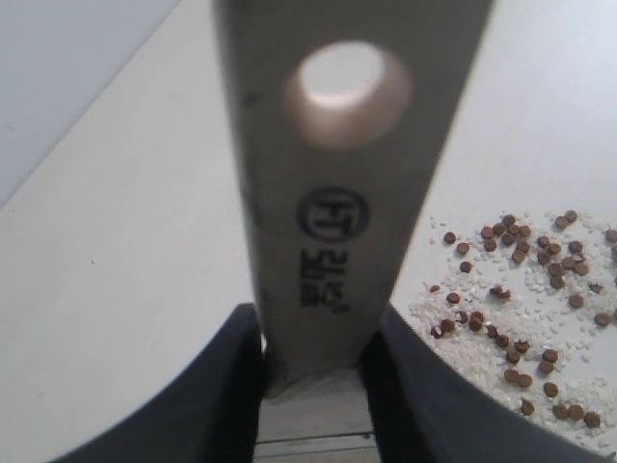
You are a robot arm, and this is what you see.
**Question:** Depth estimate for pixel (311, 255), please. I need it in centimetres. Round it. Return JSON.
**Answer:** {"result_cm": 7}

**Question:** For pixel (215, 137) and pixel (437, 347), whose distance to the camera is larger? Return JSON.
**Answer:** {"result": "pixel (215, 137)"}

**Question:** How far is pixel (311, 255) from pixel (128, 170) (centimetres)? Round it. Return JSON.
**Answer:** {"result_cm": 37}

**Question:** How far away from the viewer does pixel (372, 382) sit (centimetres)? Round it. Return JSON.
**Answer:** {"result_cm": 11}

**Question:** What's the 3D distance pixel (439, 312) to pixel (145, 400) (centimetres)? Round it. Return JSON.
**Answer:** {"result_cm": 21}

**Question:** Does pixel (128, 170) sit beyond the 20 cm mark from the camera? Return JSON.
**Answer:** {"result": true}

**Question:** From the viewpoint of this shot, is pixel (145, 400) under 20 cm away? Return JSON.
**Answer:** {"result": false}

